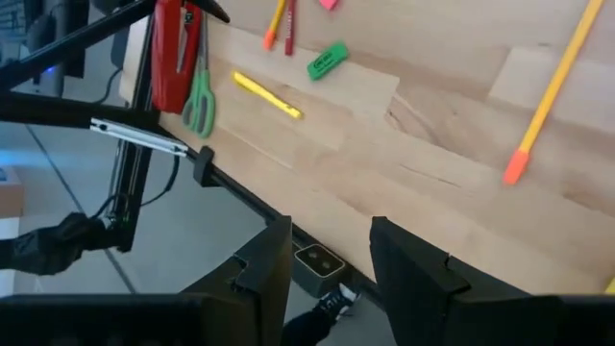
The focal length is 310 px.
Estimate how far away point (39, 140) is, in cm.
413.6
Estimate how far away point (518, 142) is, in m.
0.24
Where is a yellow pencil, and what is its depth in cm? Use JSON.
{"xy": [242, 80], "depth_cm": 42.1}
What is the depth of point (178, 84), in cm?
48.9
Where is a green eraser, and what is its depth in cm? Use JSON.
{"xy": [333, 56], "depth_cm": 33.8}
